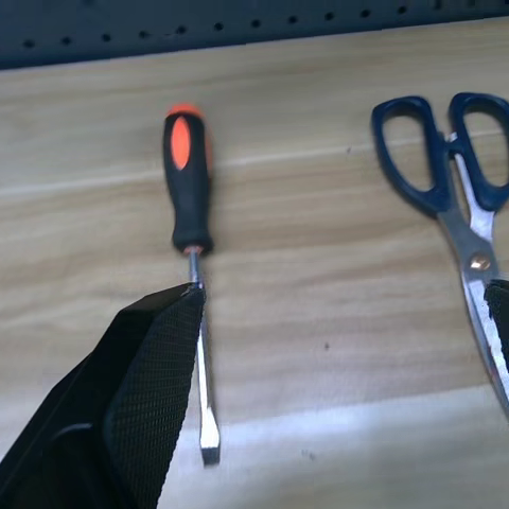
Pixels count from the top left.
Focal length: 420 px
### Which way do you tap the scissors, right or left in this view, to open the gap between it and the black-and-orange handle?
Right

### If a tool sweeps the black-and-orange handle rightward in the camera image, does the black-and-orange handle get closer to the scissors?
Yes

